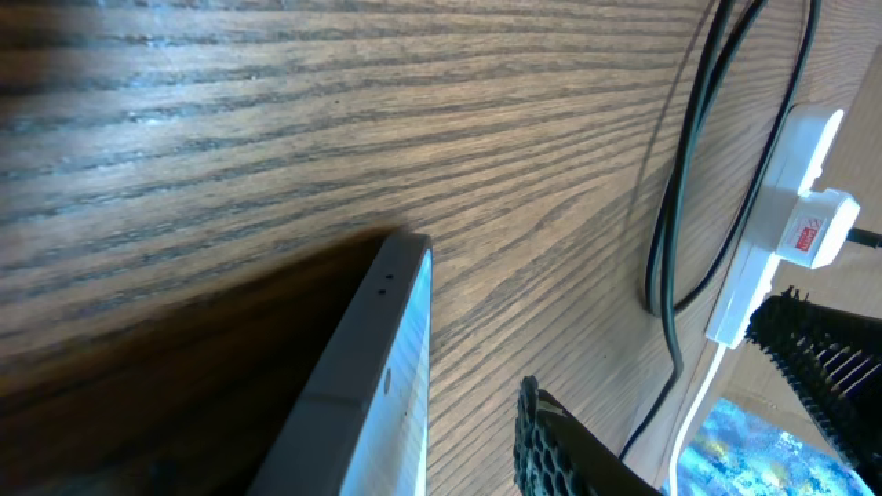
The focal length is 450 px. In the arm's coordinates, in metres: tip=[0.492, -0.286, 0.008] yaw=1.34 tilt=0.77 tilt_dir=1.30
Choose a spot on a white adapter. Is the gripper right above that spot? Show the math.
White adapter: at (801, 221)
Where the gripper would land: (431, 401)
Error right in the picture ≈ 0.343 m
Error up in the picture ≈ -0.055 m, ignoring height (the point only appears above the landing spot because of the viewpoint)
Picture right, in the arm's axes = (cos(yaw), sin(yaw)) = (cos(1.34), sin(1.34)) = (0.229, 0.973)
Picture up, in the arm's axes = (-sin(yaw), cos(yaw)) = (-0.973, 0.229)
Move = error right · picture right + error up · picture up = 0.343 · (0.229, 0.973) + (-0.055) · (-0.973, 0.229) = (0.132, 0.321) m
Target = tip + move = (0.492, -0.286) + (0.132, 0.321) = (0.624, 0.035) m
Length of the move = √(0.132² + 0.321²) = 0.347 m
Lined up (within 0.02 m)? 0.347 ≥ 0.02, so no
